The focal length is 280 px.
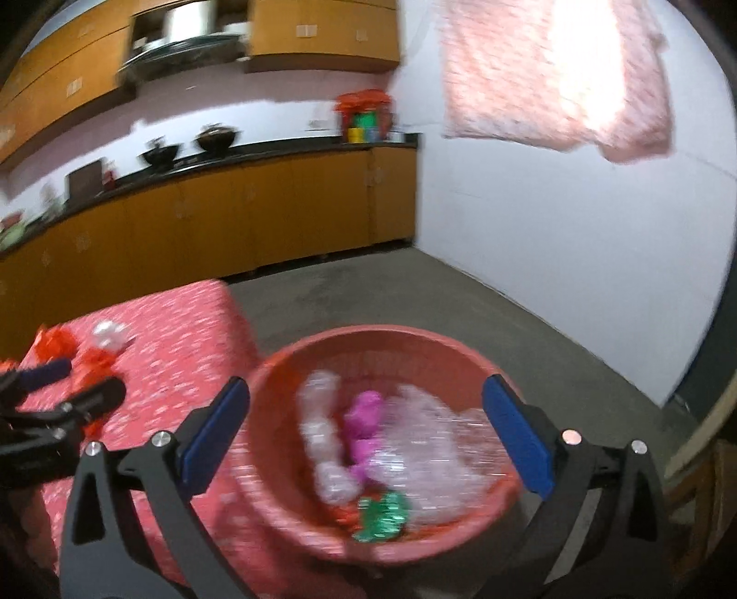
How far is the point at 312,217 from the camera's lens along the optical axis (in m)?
1.662

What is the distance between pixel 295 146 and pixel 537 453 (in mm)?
2235

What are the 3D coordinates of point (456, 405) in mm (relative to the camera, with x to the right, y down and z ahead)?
(114, 135, 334)

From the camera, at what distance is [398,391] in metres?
0.377

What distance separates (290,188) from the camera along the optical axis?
152.2cm

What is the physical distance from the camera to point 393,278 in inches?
64.08

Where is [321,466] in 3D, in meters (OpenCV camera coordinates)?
(-0.056, 0.202, 0.298)

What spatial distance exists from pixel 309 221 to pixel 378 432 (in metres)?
1.546

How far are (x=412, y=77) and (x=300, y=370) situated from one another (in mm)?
2092

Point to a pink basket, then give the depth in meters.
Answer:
[369, 343], 0.357 meters

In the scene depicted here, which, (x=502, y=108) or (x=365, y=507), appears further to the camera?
(x=502, y=108)

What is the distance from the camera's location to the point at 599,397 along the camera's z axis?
0.730m

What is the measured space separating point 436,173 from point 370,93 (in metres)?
0.895

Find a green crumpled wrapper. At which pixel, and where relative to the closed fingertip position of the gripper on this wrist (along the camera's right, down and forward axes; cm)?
(385, 509), offset (2.0, 21.7, 14.5)

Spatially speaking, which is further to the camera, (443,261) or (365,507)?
(443,261)

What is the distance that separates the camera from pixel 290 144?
6.048 feet

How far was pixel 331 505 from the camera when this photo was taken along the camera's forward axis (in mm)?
284

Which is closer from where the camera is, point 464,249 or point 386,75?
point 464,249

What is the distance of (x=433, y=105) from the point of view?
1.460 meters
